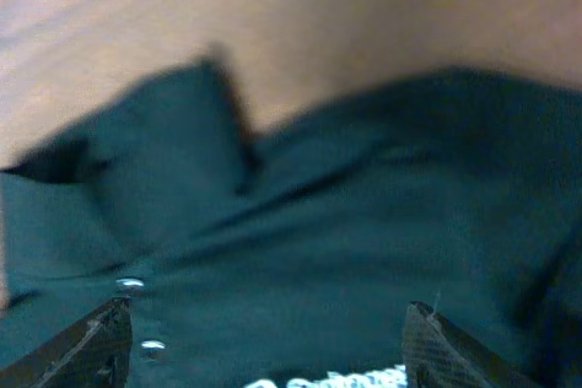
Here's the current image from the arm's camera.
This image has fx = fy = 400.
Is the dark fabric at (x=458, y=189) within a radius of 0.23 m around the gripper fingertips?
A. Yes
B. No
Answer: A. Yes
